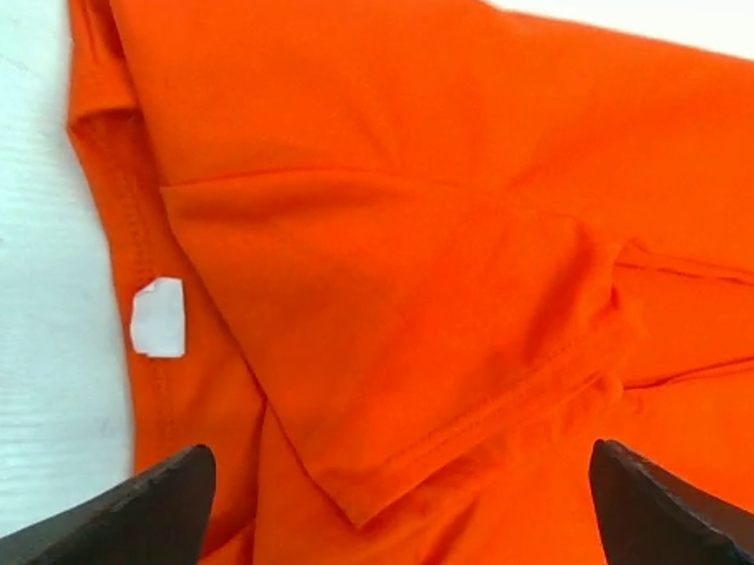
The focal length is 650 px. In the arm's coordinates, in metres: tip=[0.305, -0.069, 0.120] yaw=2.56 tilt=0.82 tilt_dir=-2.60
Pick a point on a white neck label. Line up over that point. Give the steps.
White neck label: at (158, 316)
Going straight down, the gripper lands at: (300, 380)
Offset right in the picture ≈ -0.047 m
Offset up in the picture ≈ 0.024 m
Picture right, in the arm's axes = (cos(yaw), sin(yaw)) = (cos(2.56), sin(2.56)) = (-0.836, 0.549)
Picture up, in the arm's axes = (-sin(yaw), cos(yaw)) = (-0.549, -0.836)
Move = offset right * picture right + offset up * picture up = -0.047 * (-0.836, 0.549) + 0.024 * (-0.549, -0.836) = (0.026, -0.046) m
Goal = tip + move = (0.305, -0.069) + (0.026, -0.046) = (0.331, -0.115) m
Length of the move = sqrt(0.026^2 + (-0.046)^2) = 0.053 m
Lined up before the move (within 0.02 m)? 0.053 >= 0.02, so no
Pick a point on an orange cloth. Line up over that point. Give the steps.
Orange cloth: at (445, 188)
Going straight down, the gripper lands at: (300, 380)
Offset right in the picture ≈ 0.059 m
Offset up in the picture ≈ 0.071 m
Picture right, in the arm's axes = (cos(yaw), sin(yaw)) = (cos(2.56), sin(2.56)) = (-0.836, 0.549)
Picture up, in the arm's axes = (-sin(yaw), cos(yaw)) = (-0.549, -0.836)
Move = offset right * picture right + offset up * picture up = 0.059 * (-0.836, 0.549) + 0.071 * (-0.549, -0.836) = (-0.088, -0.027) m
Goal = tip + move = (0.305, -0.069) + (-0.088, -0.027) = (0.217, -0.096) m
Length of the move = sqrt((-0.088)^2 + (-0.027)^2) = 0.092 m
Lined up before the move (within 0.02 m)? 0.092 >= 0.02, so no
